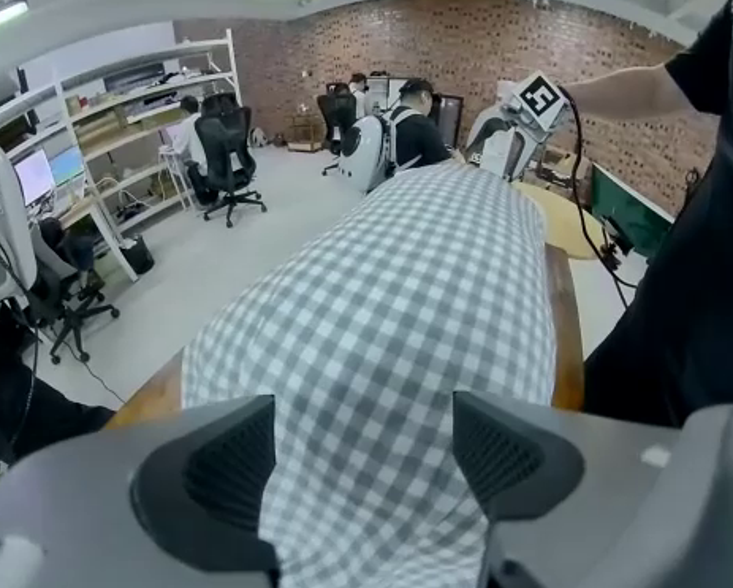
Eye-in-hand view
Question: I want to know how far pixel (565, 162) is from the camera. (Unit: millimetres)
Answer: About 1888 mm.

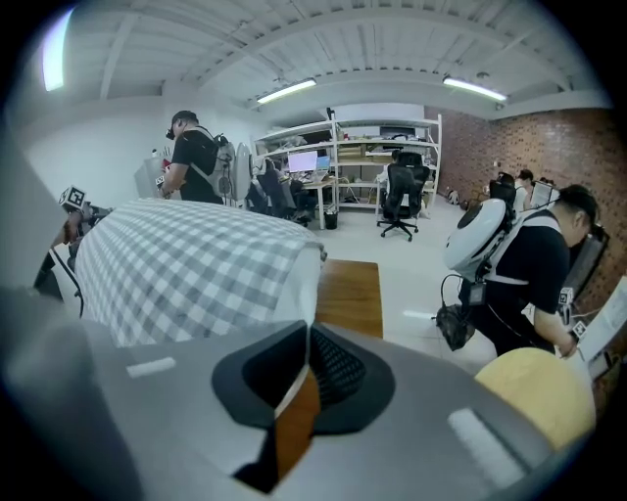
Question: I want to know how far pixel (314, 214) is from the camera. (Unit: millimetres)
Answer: About 2614 mm.

